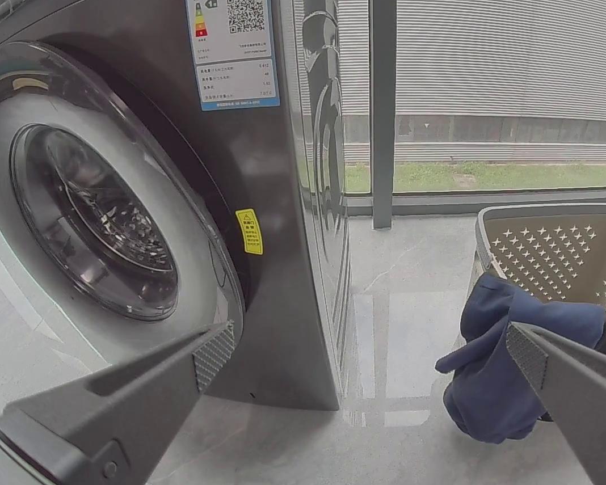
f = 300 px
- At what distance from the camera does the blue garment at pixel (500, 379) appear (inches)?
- 13.3 inches
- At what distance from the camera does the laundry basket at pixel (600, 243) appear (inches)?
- 17.6 inches
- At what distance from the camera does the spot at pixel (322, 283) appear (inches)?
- 14.5 inches
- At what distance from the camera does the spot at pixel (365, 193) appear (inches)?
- 43.7 inches
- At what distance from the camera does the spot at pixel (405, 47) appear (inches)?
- 30.2 inches
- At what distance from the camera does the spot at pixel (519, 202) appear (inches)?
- 37.6 inches
